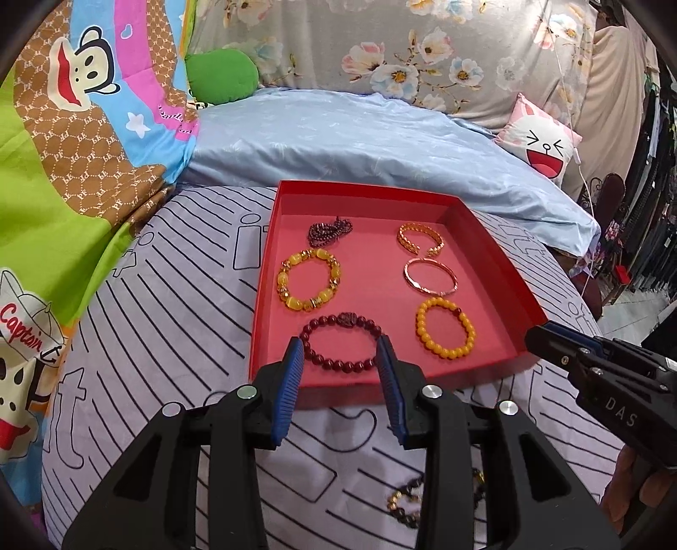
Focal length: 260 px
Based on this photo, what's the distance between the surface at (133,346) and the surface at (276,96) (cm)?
Looks like 98.9 cm.
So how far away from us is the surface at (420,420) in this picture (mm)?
67 mm.
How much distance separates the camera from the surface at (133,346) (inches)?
6.4 in.
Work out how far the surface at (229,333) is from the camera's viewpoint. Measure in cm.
Looks like 19.2 cm.
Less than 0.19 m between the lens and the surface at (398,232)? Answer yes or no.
No
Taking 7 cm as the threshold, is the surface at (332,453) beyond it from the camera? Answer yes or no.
Yes
